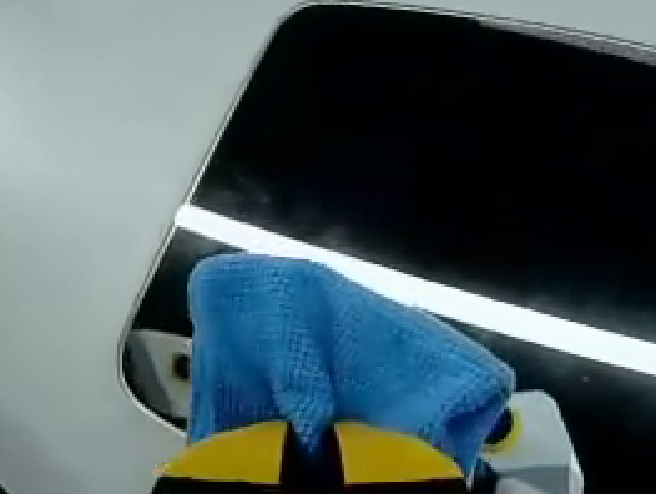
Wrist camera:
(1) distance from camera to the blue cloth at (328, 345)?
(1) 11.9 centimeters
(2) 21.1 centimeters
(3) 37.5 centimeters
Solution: 1
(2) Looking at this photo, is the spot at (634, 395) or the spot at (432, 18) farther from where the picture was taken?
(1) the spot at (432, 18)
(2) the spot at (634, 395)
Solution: 1
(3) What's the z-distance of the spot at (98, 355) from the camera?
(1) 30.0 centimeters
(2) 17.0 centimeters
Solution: 2
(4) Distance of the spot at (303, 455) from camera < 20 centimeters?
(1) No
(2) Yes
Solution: 2
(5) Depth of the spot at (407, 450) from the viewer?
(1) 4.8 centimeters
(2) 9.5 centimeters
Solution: 2
